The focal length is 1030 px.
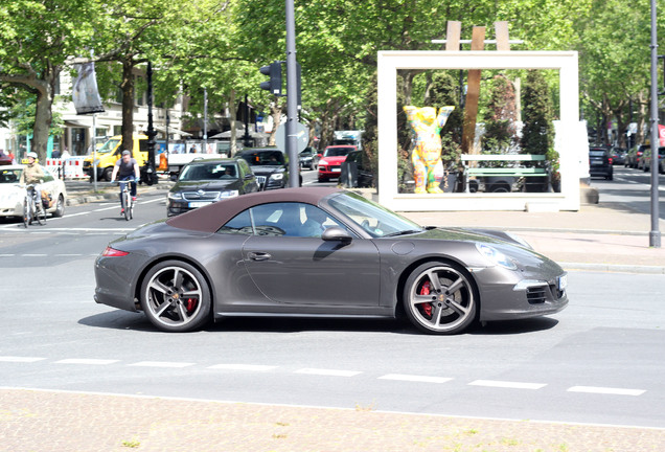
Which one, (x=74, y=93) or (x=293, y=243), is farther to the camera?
(x=74, y=93)

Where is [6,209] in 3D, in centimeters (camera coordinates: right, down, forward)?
(-810, -40, 2572)

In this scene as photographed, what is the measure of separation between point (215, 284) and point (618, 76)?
74747mm

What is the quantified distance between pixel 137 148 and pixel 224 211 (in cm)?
4734

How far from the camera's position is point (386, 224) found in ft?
31.3

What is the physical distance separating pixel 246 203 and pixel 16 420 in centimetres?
390

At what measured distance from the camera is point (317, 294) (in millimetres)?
9133

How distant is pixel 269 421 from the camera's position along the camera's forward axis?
231 inches

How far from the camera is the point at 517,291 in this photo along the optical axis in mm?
8828

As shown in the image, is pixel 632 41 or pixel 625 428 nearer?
pixel 625 428

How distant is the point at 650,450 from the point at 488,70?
80.1 feet

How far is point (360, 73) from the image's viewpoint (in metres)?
42.9

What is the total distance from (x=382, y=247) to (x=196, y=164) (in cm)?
1646

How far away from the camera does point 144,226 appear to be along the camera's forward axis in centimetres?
1007

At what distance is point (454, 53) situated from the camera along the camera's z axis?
84.2 feet

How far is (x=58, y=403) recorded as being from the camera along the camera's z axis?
21.0 ft

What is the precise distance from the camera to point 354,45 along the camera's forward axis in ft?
123

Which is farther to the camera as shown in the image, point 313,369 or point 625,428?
point 313,369

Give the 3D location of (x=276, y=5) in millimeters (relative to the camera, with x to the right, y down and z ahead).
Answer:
(-2039, -8022, 37688)

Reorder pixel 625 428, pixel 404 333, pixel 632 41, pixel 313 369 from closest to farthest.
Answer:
pixel 625 428, pixel 313 369, pixel 404 333, pixel 632 41

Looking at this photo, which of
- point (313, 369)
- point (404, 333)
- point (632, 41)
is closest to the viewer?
point (313, 369)

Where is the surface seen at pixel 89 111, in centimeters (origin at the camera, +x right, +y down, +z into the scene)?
(-932, -439, 3966)

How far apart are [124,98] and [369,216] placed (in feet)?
127
